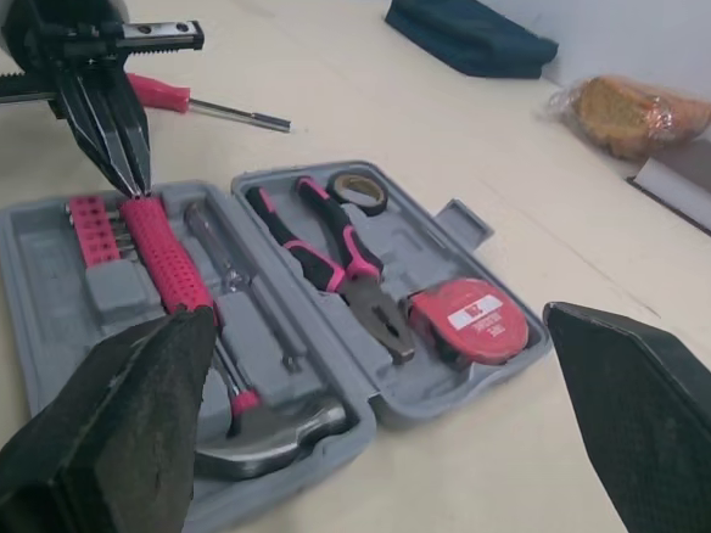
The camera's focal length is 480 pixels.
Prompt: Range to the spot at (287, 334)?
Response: Roughly 236mm.

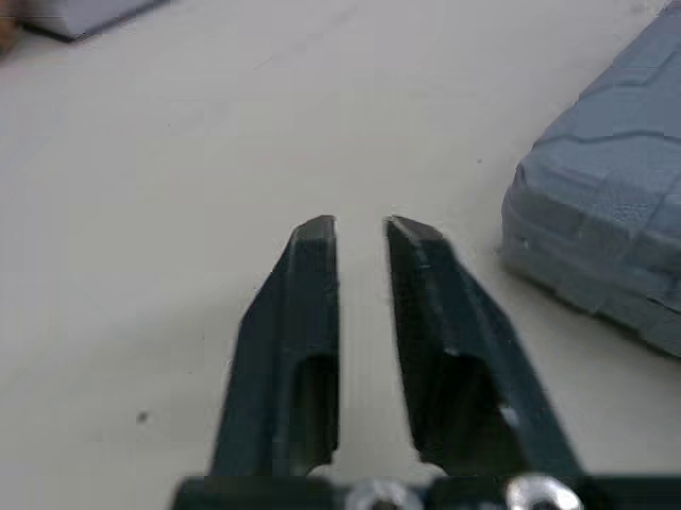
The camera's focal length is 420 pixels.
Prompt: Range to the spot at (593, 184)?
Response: Roughly 121mm.

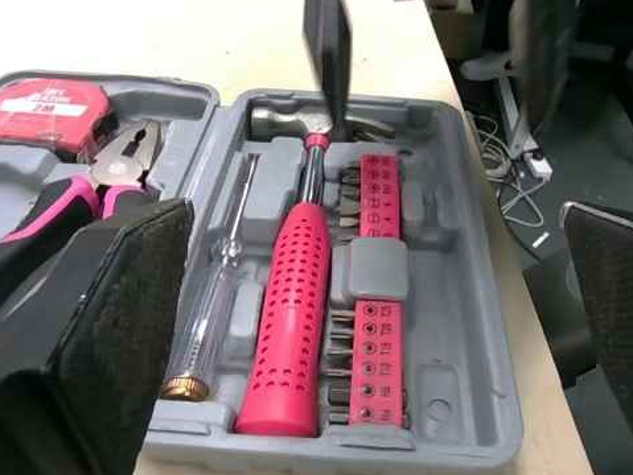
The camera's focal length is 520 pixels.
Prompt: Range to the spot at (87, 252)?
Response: Roughly 71mm.

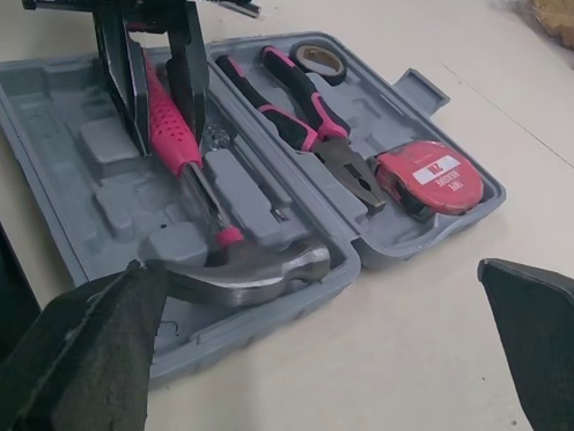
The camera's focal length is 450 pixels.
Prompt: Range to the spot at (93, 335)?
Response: Roughly 64mm.

